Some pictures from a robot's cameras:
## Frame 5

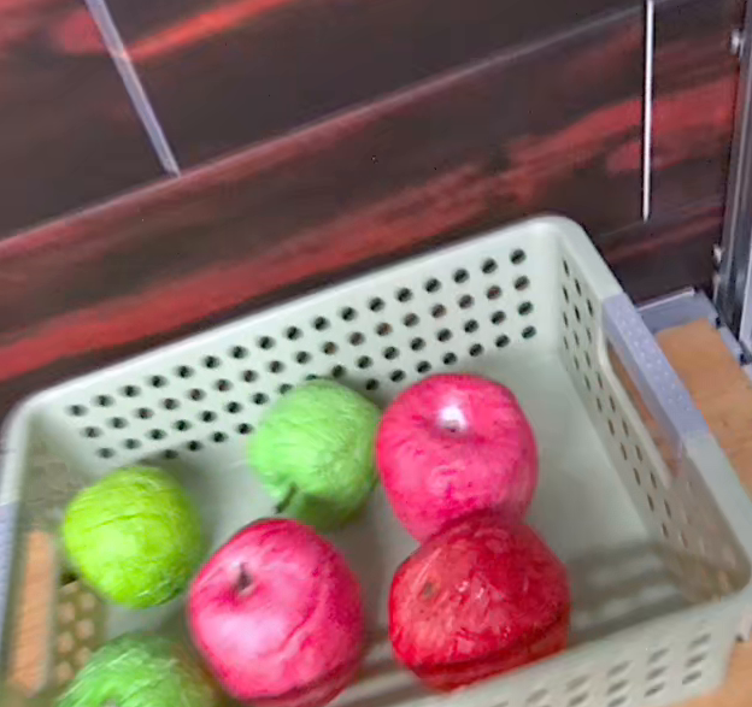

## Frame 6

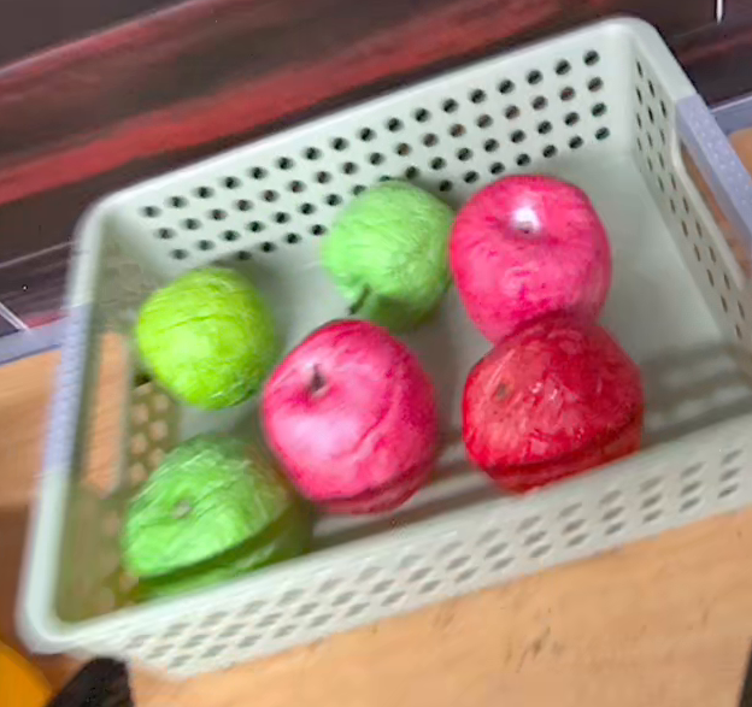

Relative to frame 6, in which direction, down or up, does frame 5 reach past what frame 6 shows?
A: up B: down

A

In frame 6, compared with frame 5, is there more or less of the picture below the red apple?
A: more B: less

A

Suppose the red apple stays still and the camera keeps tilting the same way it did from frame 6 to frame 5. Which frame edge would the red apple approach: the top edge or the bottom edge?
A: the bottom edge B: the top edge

A

